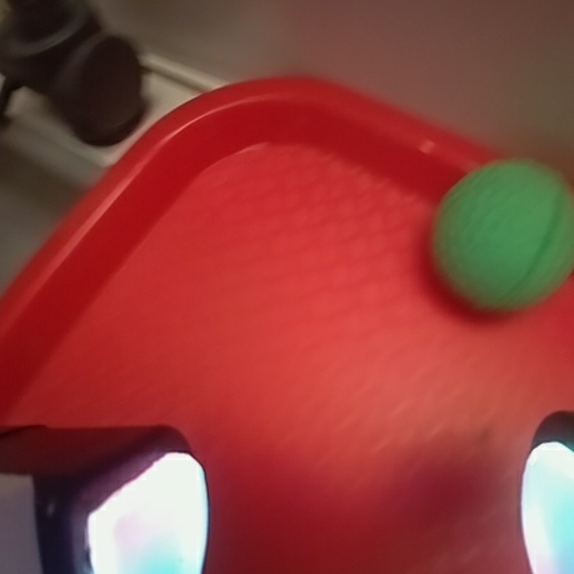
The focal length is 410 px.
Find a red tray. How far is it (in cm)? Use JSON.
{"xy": [155, 250], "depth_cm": 14.2}
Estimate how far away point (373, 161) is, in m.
0.149
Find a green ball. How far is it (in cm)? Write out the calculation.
Location: (510, 234)
Edges: (457, 183), (559, 285)
Span in the image = sqrt((559 - 457)^2 + (285 - 183)^2) = 144 px
Real span ≈ 4.0 cm
Distance from the camera = focal length * real span / span in the image = 410 * 4.0 / 144 = 11.4 cm
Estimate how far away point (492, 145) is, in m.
0.140
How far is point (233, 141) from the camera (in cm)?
15.2
